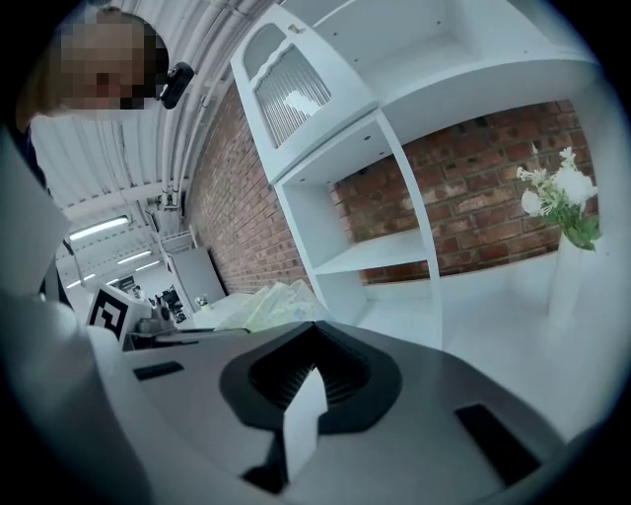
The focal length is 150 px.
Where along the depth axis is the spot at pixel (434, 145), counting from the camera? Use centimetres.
around 34.3cm
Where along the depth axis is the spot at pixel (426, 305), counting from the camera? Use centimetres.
around 39.8cm
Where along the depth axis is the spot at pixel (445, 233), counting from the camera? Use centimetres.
around 41.1cm
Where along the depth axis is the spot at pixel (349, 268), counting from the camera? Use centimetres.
around 31.2cm
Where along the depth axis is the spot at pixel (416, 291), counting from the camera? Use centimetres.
around 44.6cm
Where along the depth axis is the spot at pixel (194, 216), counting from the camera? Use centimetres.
around 209.0cm
